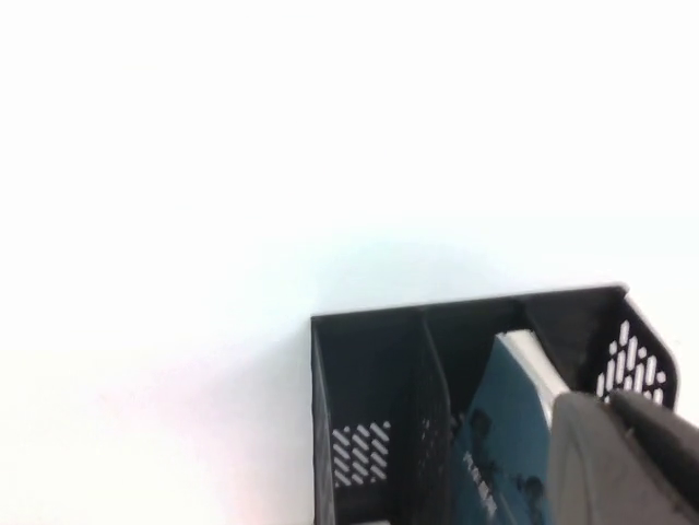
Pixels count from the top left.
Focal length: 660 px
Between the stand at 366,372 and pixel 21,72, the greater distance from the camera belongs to the stand at 366,372.
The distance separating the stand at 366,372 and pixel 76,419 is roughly 9 inches.
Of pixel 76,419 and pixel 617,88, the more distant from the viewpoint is pixel 76,419.
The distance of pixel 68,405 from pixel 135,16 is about 12 inches.
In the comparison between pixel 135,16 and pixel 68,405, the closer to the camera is pixel 135,16.
